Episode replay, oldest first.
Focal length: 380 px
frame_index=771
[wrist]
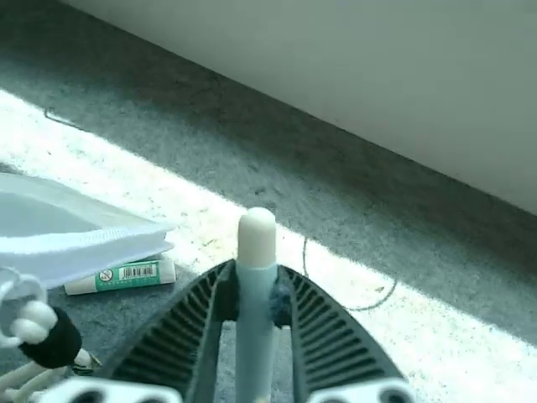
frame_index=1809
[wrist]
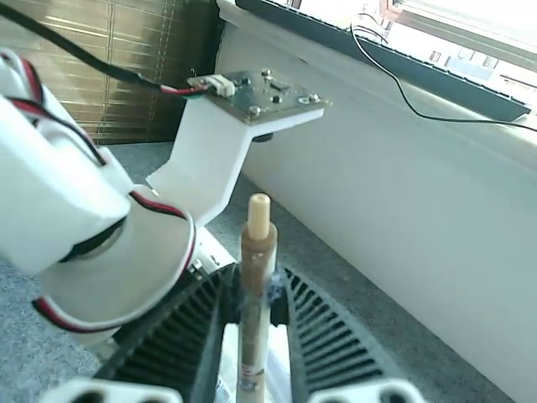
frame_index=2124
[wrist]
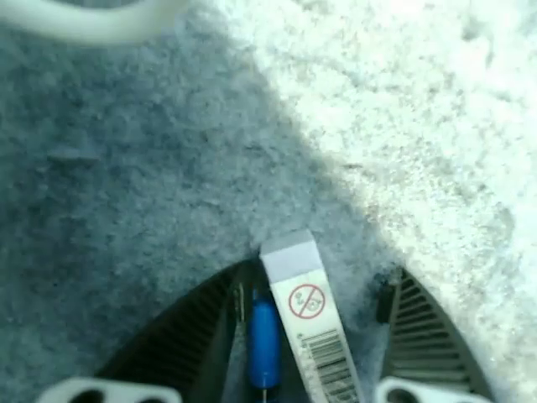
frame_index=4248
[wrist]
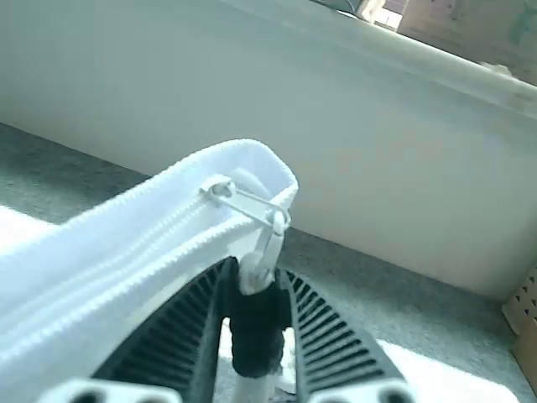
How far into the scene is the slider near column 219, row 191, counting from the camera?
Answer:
5.6 inches
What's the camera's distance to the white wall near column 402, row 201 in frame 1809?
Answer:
19.4 inches
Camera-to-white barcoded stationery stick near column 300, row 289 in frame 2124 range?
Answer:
4.0 inches
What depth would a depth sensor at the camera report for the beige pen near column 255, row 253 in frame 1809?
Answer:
4.4 inches
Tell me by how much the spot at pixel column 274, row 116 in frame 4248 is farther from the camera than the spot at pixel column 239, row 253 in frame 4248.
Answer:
12.8 inches
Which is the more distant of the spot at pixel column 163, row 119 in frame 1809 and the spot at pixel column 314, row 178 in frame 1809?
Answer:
the spot at pixel column 163, row 119 in frame 1809
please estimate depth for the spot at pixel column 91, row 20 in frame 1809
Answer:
23.3 inches
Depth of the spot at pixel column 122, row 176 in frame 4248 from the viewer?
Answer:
18.4 inches
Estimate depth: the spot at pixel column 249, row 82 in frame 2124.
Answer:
4.2 inches
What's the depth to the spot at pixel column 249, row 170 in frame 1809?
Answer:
27.9 inches
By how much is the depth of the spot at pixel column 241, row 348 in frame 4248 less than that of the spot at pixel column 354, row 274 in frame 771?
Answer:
9.1 inches
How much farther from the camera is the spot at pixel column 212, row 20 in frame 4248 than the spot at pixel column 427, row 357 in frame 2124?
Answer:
13.1 inches
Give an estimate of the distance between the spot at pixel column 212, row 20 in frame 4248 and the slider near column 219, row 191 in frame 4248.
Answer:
13.6 inches
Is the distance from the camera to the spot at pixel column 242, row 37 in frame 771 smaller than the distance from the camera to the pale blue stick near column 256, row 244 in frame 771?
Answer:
nope
